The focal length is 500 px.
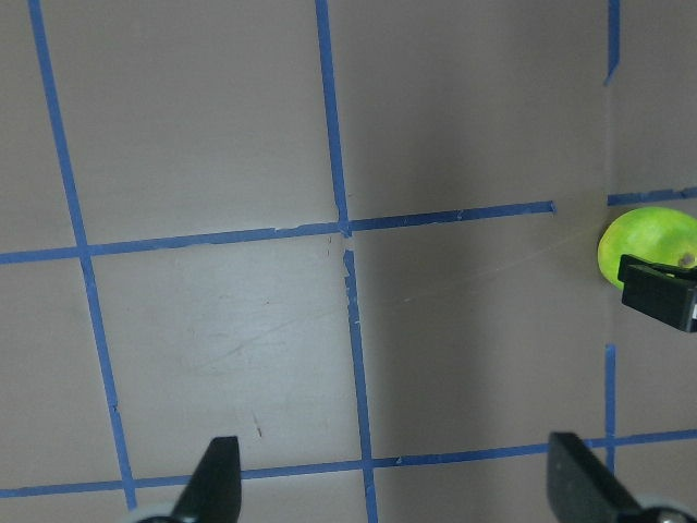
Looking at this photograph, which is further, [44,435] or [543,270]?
[44,435]

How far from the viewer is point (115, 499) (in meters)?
0.51

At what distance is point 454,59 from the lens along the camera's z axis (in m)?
0.43

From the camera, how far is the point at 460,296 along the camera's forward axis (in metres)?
0.47

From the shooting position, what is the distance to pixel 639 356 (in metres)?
0.48

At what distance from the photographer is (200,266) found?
0.46 metres

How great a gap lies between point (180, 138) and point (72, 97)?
0.320 feet

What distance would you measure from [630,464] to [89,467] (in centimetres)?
53.9

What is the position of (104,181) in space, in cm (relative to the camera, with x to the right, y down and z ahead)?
(-22.0, -7.3, 44.9)

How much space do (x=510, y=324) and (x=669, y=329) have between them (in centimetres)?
15.2

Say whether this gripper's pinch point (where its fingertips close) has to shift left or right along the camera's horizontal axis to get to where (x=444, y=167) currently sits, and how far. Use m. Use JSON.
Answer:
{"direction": "right", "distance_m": 0.070}

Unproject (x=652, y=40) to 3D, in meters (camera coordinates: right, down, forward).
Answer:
(0.256, -0.189, 0.427)

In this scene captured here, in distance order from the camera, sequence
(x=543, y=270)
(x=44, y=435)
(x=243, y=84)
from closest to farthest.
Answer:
(x=243, y=84)
(x=543, y=270)
(x=44, y=435)

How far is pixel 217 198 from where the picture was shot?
452 millimetres

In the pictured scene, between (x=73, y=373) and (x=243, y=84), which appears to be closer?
(x=243, y=84)

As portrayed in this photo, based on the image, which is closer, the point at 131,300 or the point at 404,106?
the point at 404,106

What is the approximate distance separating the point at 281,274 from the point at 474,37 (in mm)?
265

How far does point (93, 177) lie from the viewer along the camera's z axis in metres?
0.45

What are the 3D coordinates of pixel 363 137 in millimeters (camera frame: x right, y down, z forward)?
(10, -110, 442)

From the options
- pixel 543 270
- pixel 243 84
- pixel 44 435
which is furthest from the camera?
pixel 44 435

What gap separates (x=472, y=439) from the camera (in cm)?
49.8

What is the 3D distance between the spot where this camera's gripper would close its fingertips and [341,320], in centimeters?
31.5

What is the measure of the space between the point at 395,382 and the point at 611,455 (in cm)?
22.9

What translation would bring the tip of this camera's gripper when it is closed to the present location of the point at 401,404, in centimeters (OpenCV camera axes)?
(3.6, 8.0, 33.0)

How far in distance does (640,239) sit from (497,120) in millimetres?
153

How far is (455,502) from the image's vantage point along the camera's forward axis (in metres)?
0.51

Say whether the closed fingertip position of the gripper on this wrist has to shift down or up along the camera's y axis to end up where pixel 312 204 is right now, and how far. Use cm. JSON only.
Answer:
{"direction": "up", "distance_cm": 11.1}
